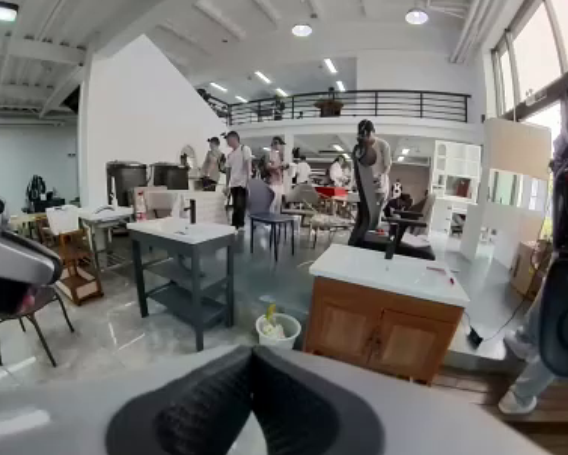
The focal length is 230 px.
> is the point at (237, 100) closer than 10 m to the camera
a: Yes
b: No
a
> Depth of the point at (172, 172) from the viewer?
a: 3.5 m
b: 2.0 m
a
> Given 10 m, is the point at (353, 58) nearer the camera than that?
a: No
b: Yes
b
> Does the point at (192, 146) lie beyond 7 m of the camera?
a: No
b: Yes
a
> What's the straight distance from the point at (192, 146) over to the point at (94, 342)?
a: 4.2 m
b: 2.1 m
a
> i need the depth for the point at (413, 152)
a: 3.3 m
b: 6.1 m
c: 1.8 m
b
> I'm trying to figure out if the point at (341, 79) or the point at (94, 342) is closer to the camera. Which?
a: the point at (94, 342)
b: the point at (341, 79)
a
